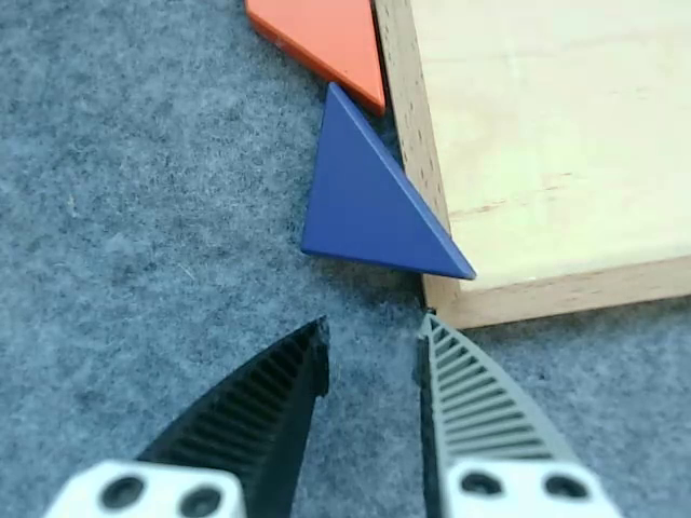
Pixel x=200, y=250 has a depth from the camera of 5.6 in.
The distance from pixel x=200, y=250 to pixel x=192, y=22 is 2.8 in.
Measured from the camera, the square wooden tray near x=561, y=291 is 4.8 in away.
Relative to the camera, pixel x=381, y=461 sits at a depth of 5.1 in.
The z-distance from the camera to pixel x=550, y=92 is 5.3 in.
